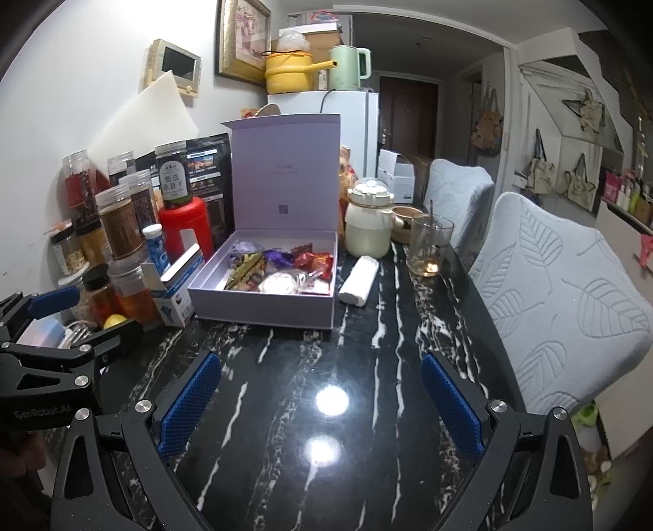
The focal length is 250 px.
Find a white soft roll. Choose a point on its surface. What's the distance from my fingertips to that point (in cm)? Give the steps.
Where the fingertips would meet: pixel (323, 348), depth ~ 12.9 cm
White soft roll: pixel (359, 280), depth ~ 42.7 cm
Ahead = object depth - fingertip depth = 42.7 - 12.9 = 29.8 cm
Right of the fingertips ~ 6.5 cm
Down from the fingertips ~ -3.4 cm
Straight-line distance = sqrt(ahead**2 + right**2 + down**2) = sqrt(29.8**2 + 6.5**2 + (-3.4)**2) = 30.7 cm
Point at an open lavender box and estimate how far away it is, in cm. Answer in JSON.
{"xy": [261, 310], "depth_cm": 34.9}
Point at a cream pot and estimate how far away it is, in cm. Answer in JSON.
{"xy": [367, 220], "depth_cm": 46.6}
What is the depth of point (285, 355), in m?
0.317
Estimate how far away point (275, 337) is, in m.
0.344
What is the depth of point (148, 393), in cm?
24.6
